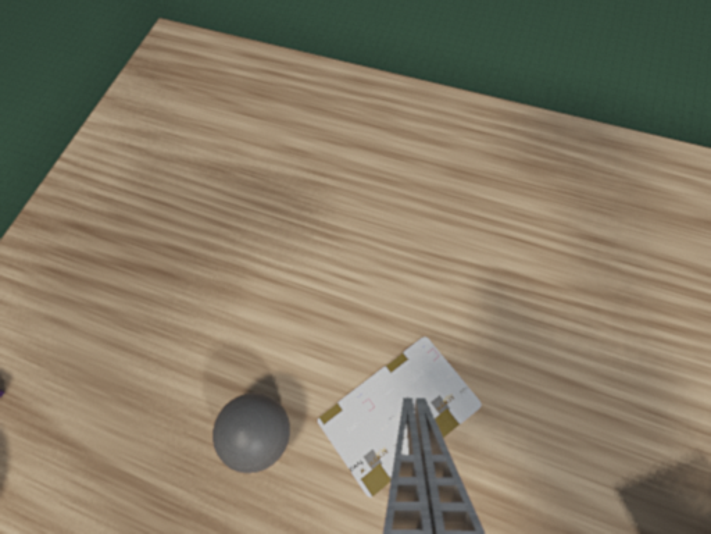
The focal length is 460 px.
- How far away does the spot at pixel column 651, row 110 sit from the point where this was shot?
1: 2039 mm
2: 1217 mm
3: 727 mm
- 2: 1217 mm
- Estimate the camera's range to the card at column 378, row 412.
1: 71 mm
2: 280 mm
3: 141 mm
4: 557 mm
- 2: 280 mm
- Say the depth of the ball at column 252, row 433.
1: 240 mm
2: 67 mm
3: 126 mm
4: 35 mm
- 1: 240 mm
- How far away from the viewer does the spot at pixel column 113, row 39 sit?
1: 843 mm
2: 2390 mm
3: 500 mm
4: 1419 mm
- 4: 1419 mm
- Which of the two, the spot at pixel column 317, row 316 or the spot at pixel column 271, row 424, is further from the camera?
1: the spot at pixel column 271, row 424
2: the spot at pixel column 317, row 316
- 2: the spot at pixel column 317, row 316
